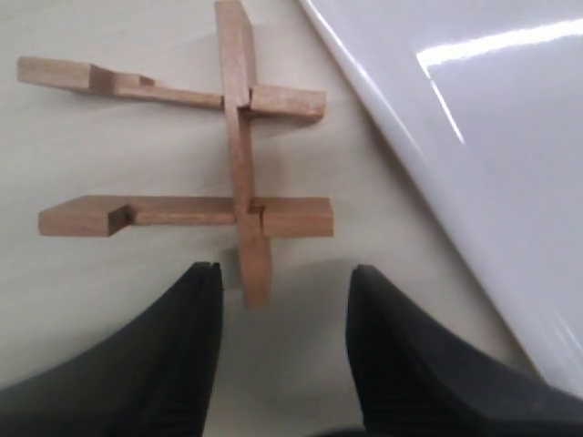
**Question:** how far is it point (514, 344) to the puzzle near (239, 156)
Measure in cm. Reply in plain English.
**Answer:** Around 9.7 centimetres, point to point.

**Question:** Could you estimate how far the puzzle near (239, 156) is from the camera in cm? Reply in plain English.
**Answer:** About 11.1 centimetres.

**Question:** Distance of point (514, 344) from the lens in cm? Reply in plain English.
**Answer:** About 13.3 centimetres.

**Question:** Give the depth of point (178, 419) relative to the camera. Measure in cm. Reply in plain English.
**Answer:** Somewhere near 7.9 centimetres.

